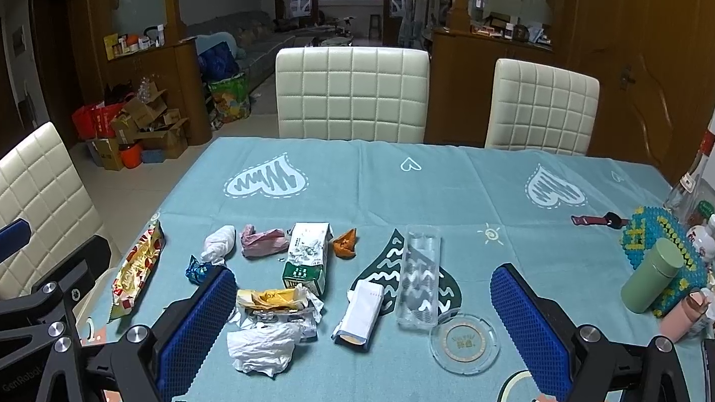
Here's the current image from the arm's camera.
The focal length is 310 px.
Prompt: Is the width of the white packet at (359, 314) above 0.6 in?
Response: Yep.

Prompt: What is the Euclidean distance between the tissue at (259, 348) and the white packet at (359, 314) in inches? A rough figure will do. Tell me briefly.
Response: approx 5 in

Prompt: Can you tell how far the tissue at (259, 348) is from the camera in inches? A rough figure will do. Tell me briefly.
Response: Somewhere near 11 in.

